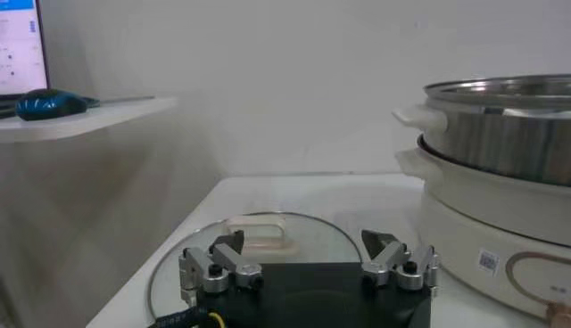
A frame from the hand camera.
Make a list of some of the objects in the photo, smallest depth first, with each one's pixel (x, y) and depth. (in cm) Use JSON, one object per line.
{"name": "stainless steel steamer pot", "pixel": [519, 127], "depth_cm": 25.4}
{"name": "white electric cooker", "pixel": [508, 239], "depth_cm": 28.3}
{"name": "blue computer mouse", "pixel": [38, 103], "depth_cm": 38.4}
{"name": "glass pot lid", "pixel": [270, 237], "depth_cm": 39.2}
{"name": "glass pot lid", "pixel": [540, 92], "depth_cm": 42.8}
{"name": "white electric cooker", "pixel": [387, 202], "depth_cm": 55.6}

